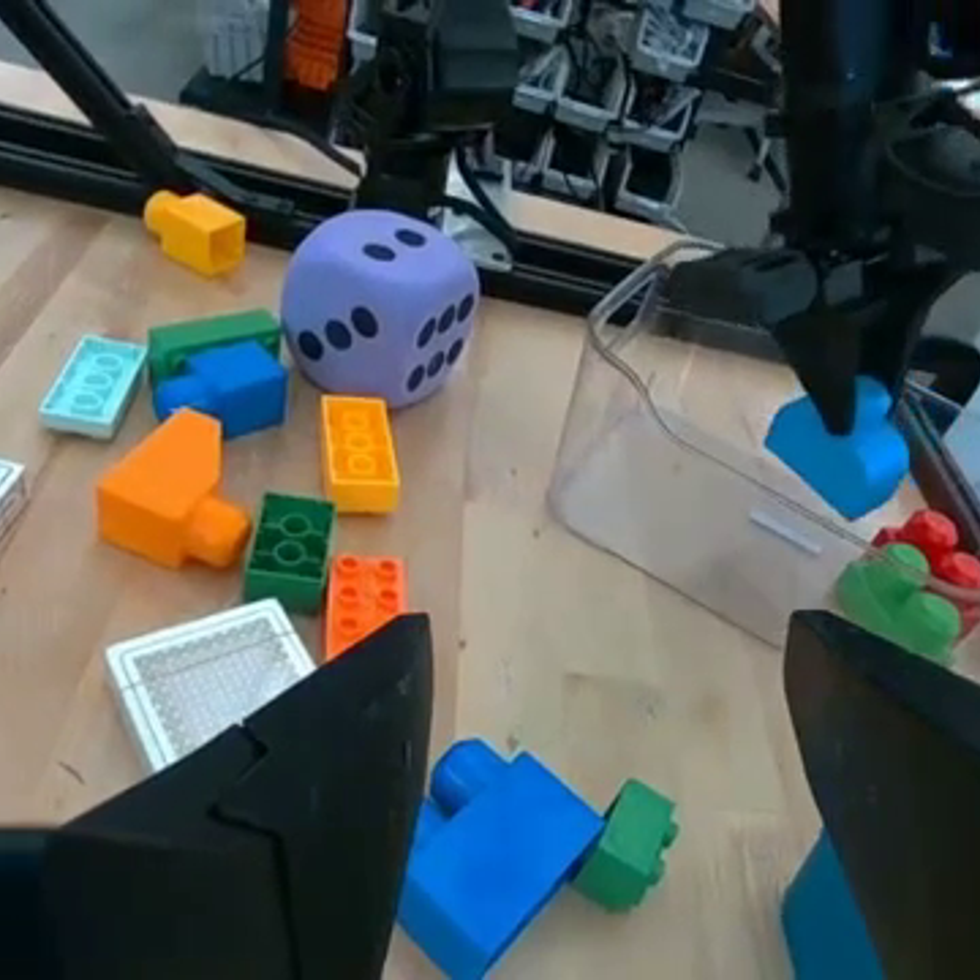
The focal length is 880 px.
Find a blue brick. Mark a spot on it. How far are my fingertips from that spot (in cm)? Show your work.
Where the fingertips would meet: at (607, 643), depth ~ 10.9 cm
Blue brick: at (507, 828), depth ~ 28.8 cm
Ahead = object depth - fingertip depth = 28.8 - 10.9 = 17.9 cm
Right of the fingertips ~ -1.5 cm
Down from the fingertips ~ 9.2 cm
Total distance = sqrt(ahead**2 + right**2 + down**2) = sqrt(17.9**2 + (-1.5)**2 + 9.2**2) = 20.2 cm
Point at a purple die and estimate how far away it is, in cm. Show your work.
Pixel: (382, 289)
Edge pixels: (284, 283), (469, 329)
Apparent size = sqrt((469 - 284)**2 + (329 - 283)**2) = 191 px
Physical size ~ 10.0 cm
Depth = focal length * physical size / apparent size = 880 * 10.0 / 191 = 46.1 cm
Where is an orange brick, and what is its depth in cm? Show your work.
Pixel: (170, 521)
Edge pixels: (147, 436), (184, 562)
Apparent size = sqrt((184 - 147)**2 + (562 - 436)**2) = 131 px
Physical size ~ 5.7 cm
Depth = focal length * physical size / apparent size = 880 * 5.7 / 131 = 38.3 cm
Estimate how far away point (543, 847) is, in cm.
28.6
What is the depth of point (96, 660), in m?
0.328
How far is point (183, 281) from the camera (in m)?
0.524
